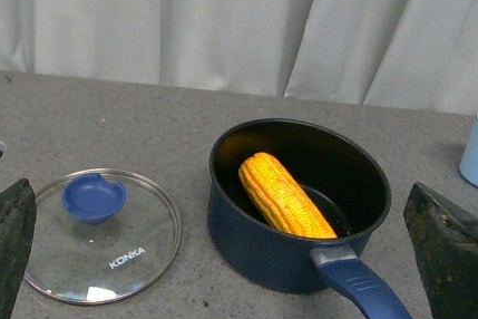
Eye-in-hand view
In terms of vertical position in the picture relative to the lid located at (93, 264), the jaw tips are further up.
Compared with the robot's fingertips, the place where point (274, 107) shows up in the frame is higher.
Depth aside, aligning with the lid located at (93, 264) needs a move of 89mm left and 269mm down.
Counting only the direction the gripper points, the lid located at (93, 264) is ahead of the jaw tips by 217mm.
